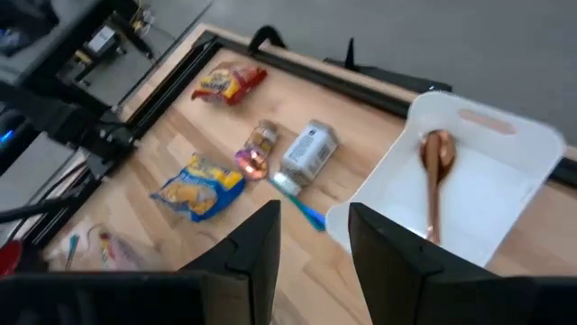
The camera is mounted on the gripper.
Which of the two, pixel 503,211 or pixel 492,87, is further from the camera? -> Pixel 492,87
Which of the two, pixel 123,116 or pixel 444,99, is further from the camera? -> Pixel 123,116
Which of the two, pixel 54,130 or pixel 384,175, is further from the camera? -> Pixel 54,130
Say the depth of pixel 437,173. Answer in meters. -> 0.348 m
